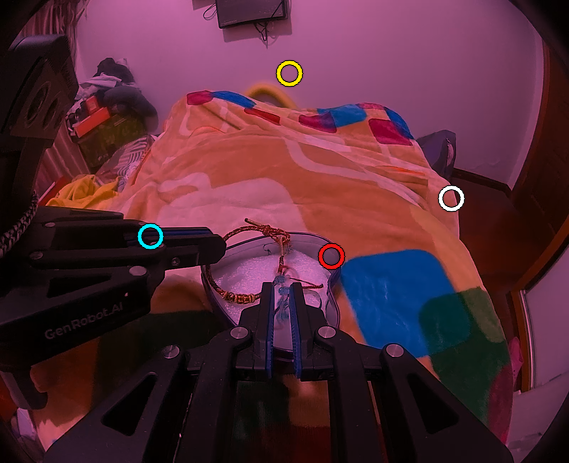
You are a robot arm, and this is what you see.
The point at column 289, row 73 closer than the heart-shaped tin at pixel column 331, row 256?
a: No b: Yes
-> a: No
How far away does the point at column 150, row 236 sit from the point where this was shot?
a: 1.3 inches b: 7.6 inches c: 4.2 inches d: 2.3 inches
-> c: 4.2 inches
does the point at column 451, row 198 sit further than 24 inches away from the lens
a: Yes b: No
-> b: No
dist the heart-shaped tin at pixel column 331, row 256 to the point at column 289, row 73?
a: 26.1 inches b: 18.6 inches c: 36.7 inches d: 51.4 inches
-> d: 51.4 inches
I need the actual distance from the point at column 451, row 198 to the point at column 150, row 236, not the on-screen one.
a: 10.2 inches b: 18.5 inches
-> b: 18.5 inches
